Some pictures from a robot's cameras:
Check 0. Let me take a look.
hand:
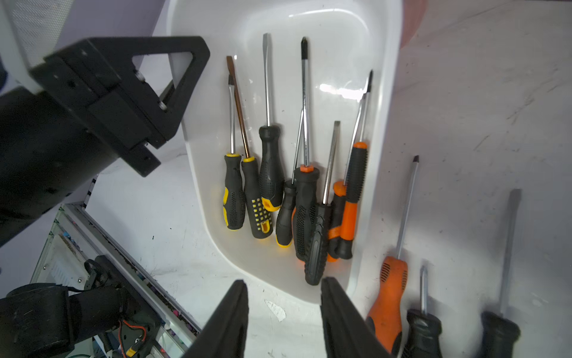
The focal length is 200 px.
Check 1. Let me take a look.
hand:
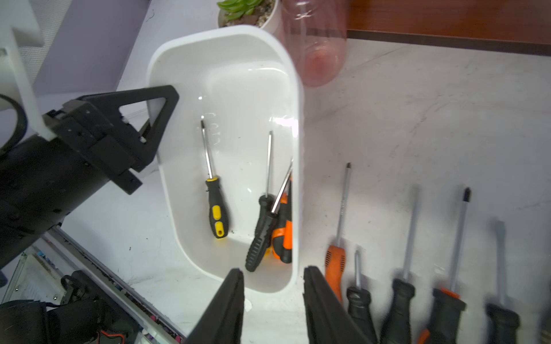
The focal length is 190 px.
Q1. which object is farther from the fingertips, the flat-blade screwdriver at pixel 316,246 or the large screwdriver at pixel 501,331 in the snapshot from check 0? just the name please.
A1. large screwdriver

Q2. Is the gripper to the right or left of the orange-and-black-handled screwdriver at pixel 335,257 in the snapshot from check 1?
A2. left

